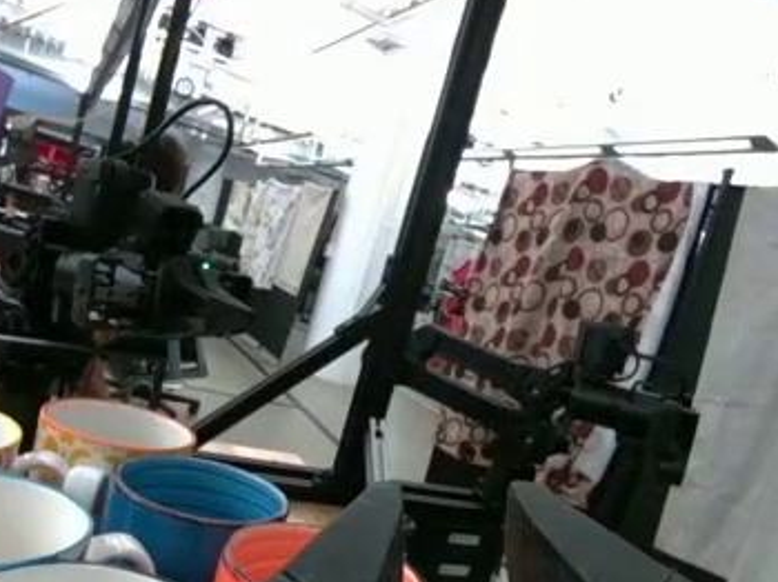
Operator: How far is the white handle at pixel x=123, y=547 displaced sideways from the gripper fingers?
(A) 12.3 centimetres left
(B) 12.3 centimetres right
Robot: (A) 12.3 centimetres left
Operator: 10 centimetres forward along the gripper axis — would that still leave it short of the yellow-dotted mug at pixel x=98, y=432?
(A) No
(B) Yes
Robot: (B) Yes
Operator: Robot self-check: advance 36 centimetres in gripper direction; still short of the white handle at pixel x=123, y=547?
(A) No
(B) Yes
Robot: (A) No
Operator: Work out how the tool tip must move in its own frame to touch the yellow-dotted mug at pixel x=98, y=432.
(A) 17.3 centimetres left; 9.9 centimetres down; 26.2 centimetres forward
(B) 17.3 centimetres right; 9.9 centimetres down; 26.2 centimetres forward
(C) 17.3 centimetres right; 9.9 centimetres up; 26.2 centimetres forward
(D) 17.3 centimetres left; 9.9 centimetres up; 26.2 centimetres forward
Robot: (A) 17.3 centimetres left; 9.9 centimetres down; 26.2 centimetres forward
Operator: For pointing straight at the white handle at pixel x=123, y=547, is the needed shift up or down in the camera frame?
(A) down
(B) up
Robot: (A) down
